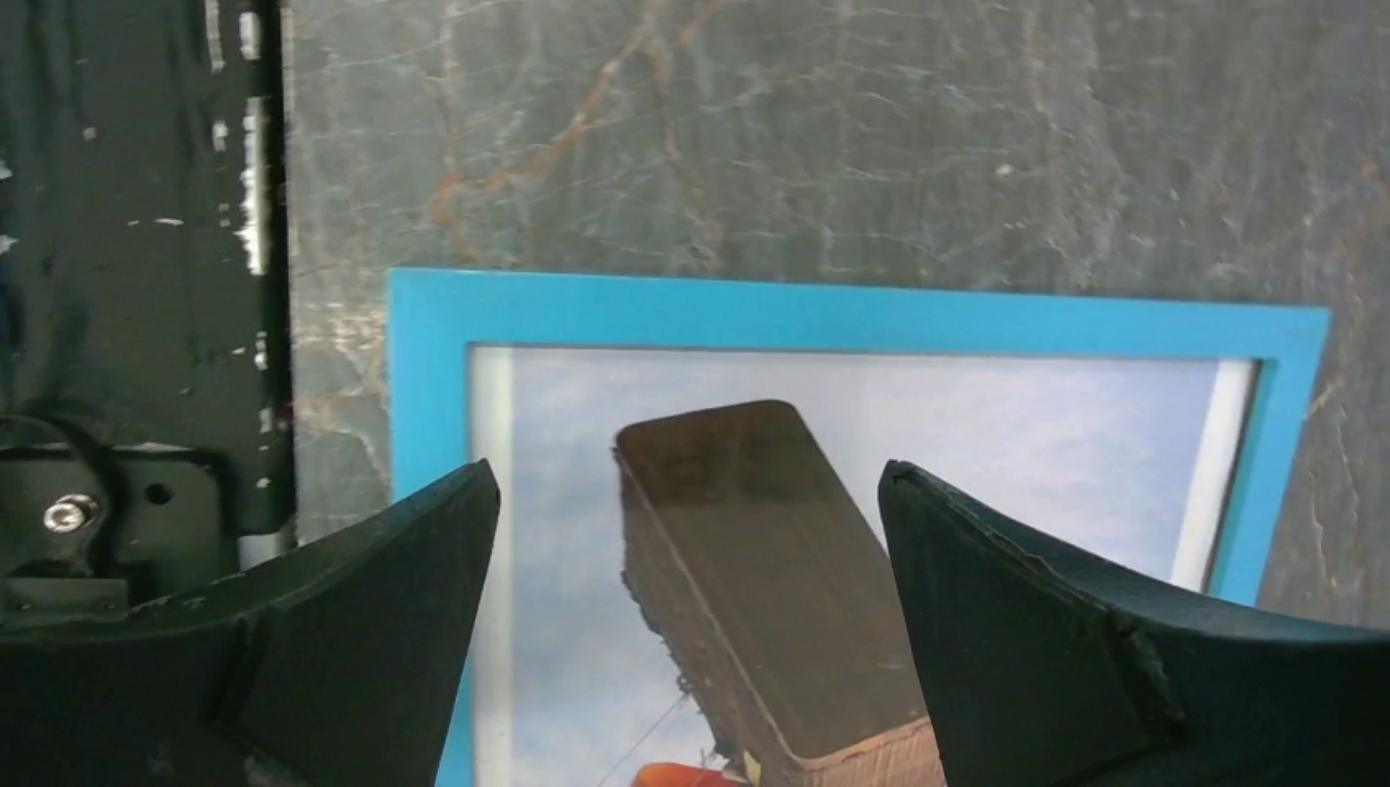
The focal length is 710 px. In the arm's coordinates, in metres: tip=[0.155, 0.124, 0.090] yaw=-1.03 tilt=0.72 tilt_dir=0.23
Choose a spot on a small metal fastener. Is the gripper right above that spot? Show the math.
Small metal fastener: pixel (69, 515)
Where the gripper would land: (623, 400)
Offset right in the picture ≈ -0.154 m
Offset up in the picture ≈ -0.025 m
Picture right, in the arm's axes = (cos(yaw), sin(yaw)) = (cos(-1.03), sin(-1.03)) = (0.515, -0.857)
Picture up, in the arm's axes = (-sin(yaw), cos(yaw)) = (0.857, 0.515)
Move = offset right × picture right + offset up × picture up = -0.154 × (0.515, -0.857) + (-0.025) × (0.857, 0.515) = (-0.101, 0.119) m
Goal = tip + move = (0.155, 0.124) + (-0.101, 0.119) = (0.054, 0.243) m
Distance to move = √((-0.101)² + 0.119²) = 0.156 m
Lined up (within 0.02 m)? 0.156 ≥ 0.02, so no
